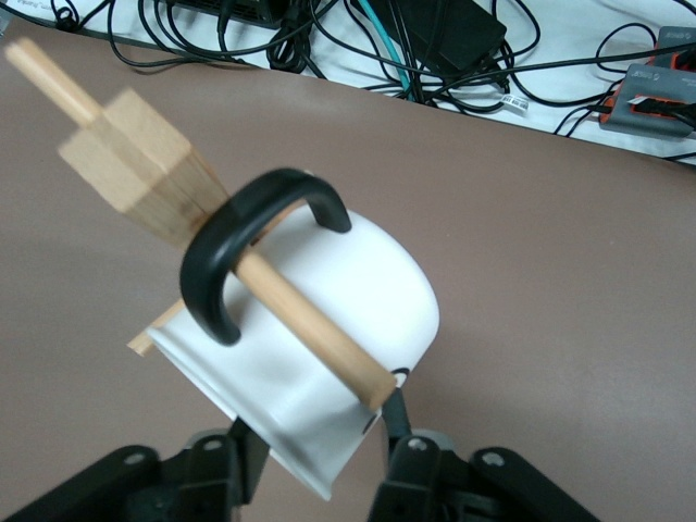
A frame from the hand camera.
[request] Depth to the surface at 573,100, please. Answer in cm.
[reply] 49.4 centimetres.
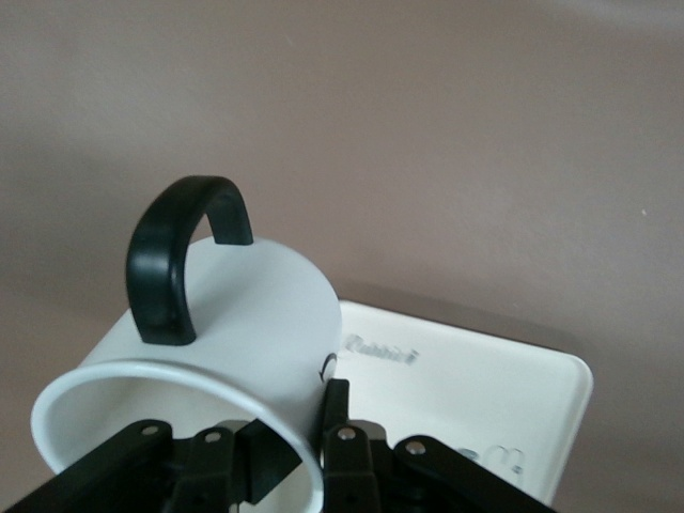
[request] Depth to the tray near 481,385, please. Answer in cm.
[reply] 43.6 centimetres.
